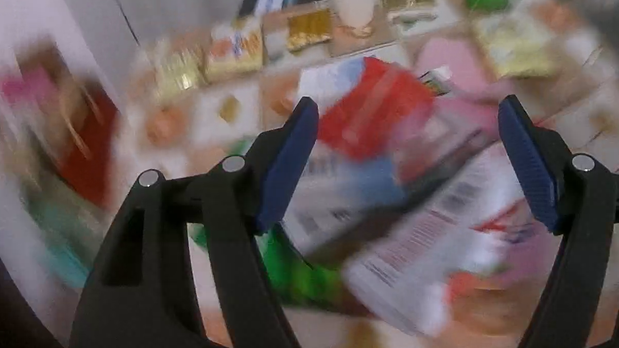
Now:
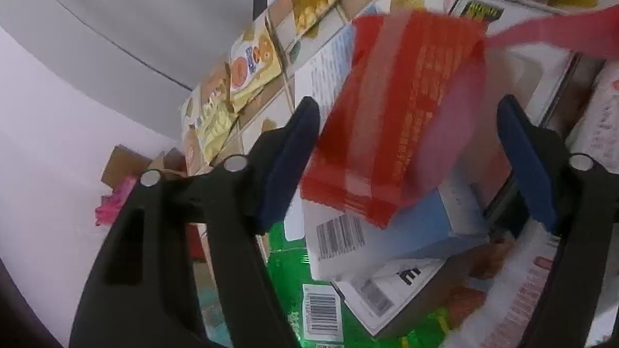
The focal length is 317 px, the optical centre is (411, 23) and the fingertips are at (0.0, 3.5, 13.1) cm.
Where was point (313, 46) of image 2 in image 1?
[296, 63]
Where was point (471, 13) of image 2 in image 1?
[430, 86]
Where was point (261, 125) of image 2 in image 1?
[226, 99]
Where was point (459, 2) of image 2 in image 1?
[423, 78]
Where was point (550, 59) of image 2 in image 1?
[463, 128]
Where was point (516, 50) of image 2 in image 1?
[446, 116]
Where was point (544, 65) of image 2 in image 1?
[458, 129]
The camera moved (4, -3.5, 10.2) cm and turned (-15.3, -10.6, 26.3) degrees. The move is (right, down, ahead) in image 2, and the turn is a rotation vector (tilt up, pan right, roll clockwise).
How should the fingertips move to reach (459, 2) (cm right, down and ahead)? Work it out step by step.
In image 1: (423, 78)
Lens distortion: small
Corrected for the turn = (423, 78) rotated by (15.3, 10.6, -26.3) degrees = (485, -29)
Parallax in y = -29 - 2 = -31 px
Pixels from centre = -29 - 23 = -52 px
Depth = (focal length * move down - pixels from centre * move ahead) / parallax = (317 * (-3.5) - (-52) * 10.2) / (-31) = (-1109.5 - (-530.4)) / (-31) = -579.1 / (-31) = 18.7 cm
Right of the camera = (x - centre x) * depth / focal length = (459 - 411) * 18.7 / 317 = 2.8 cm
Down from the camera = (y - centre y) * depth / focal length = (2 - 23) * 18.7 / 317 = -1.2 cm
From the fingertips = (right, down, depth) - fingertips = (2.8, -1.2, 18.7) - (0.0, 3.5, 13.1) = (2.8, -4.7, 5.6) cm
Between the fingers? no
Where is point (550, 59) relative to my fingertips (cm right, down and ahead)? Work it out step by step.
In image 1: (463, 128)
Lens distortion: small
Corrected for the turn = (463, 128) rotated by (15.3, 10.6, -26.3) degrees = (544, -2)
Parallax in y = -2 - 59 = -61 px
Pixels from centre = -2 - 23 = -25 px
Depth = (focal length * move down - pixels from centre * move ahead) / parallax = (317 * (-3.5) - (-25) * 10.2) / (-61) = (-1109.5 - (-255)) / (-61) = -854.5 / (-61) = 14.0 cm
Right of the camera ≈ 6.6 cm
Down from the camera ≈ 1.8 cm
From the fingertips = (right, down, depth) - fingertips = (6.6, 1.8, 14.0) - (0.0, 3.5, 13.1) = (6.6, -1.7, 0.9) cm
Between the fingers? no
